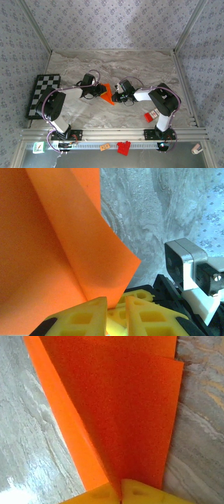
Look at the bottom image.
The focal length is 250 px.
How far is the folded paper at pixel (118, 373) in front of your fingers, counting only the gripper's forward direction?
0.5in
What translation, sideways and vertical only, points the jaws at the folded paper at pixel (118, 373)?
0.0in left; 1.7in up
